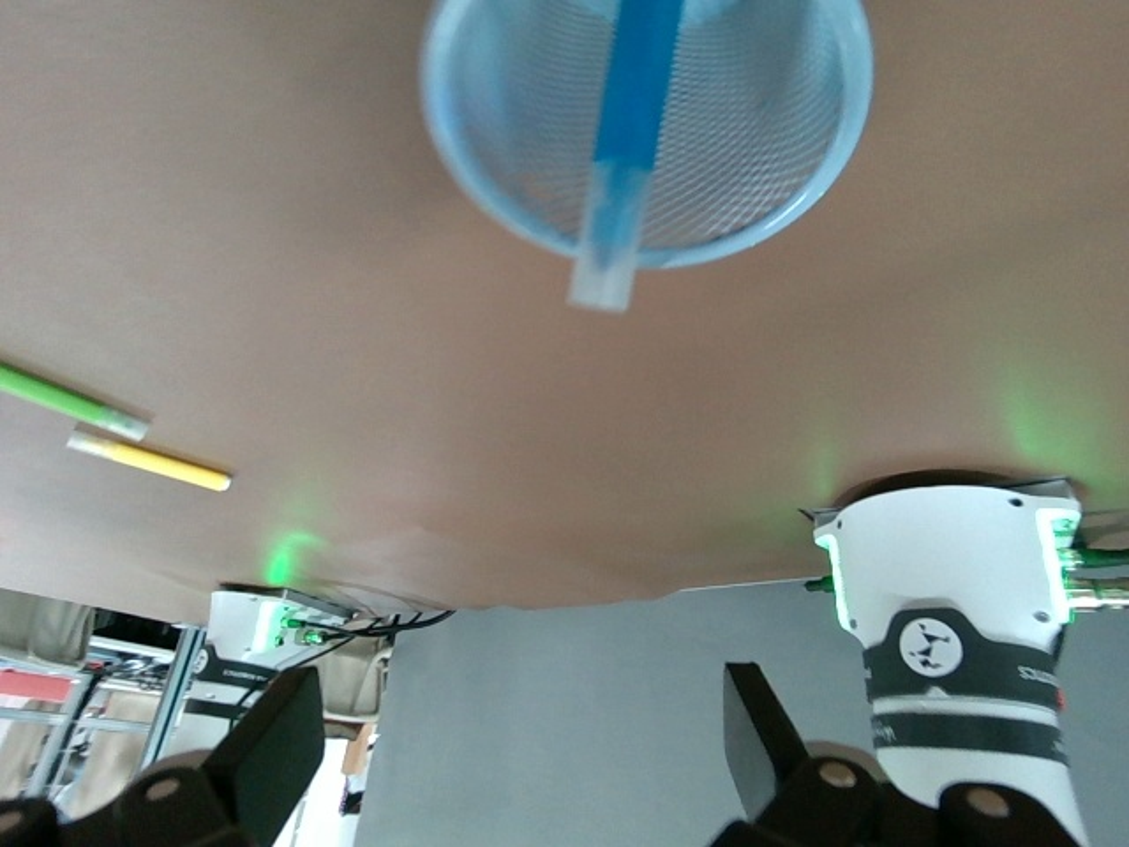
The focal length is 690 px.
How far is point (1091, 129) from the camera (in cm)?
23.6
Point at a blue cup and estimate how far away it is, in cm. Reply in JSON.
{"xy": [775, 168], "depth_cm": 16.5}
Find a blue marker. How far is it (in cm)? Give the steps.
Location: (627, 149)
Edges: (595, 147), (655, 158)
Span in the image = √((655 − 595)² + (158 − 147)²) = 61 px
Real span ≈ 1.5 cm
Distance = focal length × real span ÷ span in the image = 690 × 1.5 ÷ 61 = 17.0 cm
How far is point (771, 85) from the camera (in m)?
0.18
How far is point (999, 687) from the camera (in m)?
0.42
